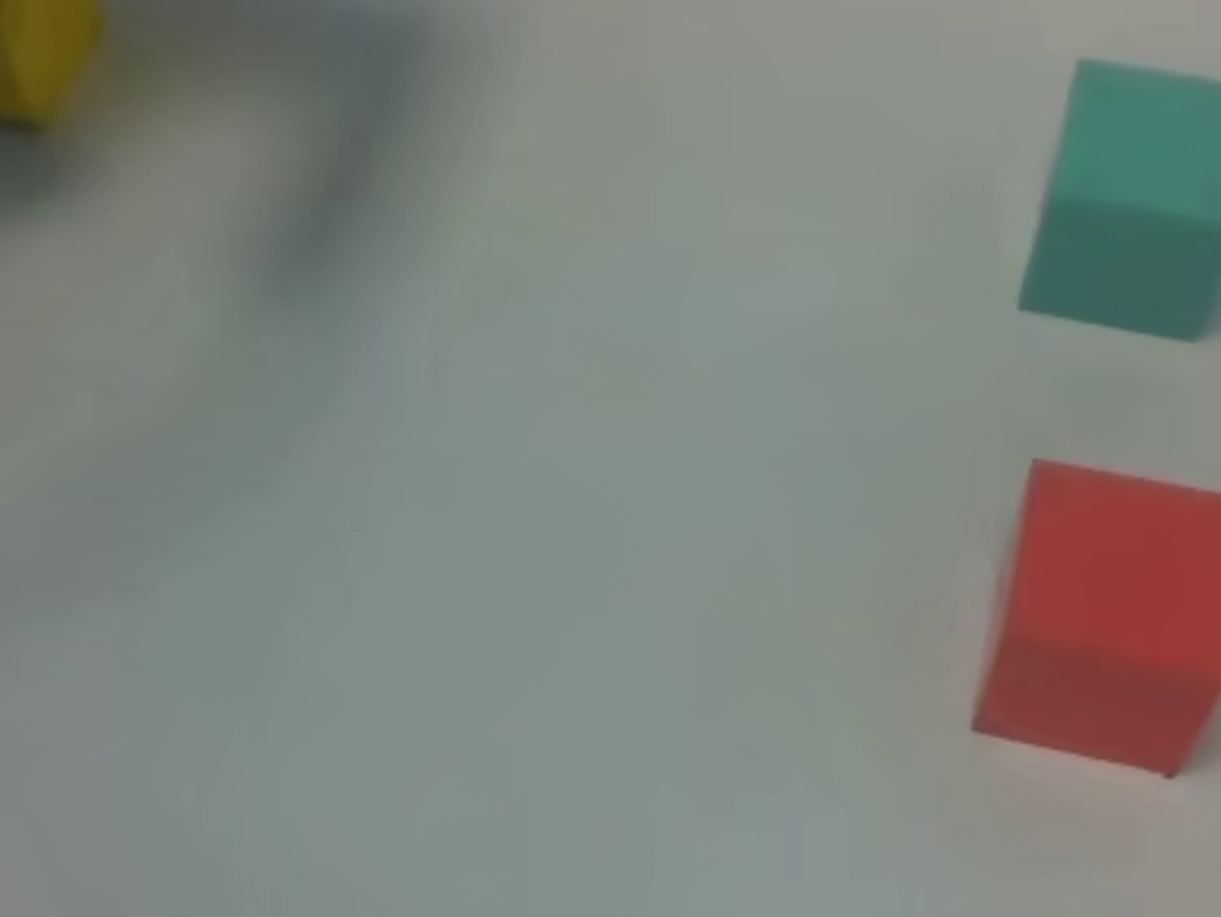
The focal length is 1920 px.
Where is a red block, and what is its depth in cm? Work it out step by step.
Location: (1116, 633)
Opposite edges: (1089, 754), (1150, 481)
Span in pixels = sqrt((1150 - 1089)^2 + (754 - 481)^2) = 280 px
Actual span ≈ 5.2 cm
Depth = focal length * actual span / span in pixels = 1920 * 5.2 / 280 = 35.7 cm
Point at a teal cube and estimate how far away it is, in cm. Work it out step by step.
Location: (1145, 216)
Opposite edges: (1121, 325), (1167, 76)
Span in pixels = sqrt((1167 - 1121)^2 + (325 - 76)^2) = 253 px
Actual span ≈ 5.4 cm
Depth = focal length * actual span / span in pixels = 1920 * 5.4 / 253 = 41.0 cm
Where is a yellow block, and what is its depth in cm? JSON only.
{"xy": [11, 17], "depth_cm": 44.9}
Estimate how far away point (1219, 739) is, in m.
0.37
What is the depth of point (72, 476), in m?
0.41
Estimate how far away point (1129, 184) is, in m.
0.41
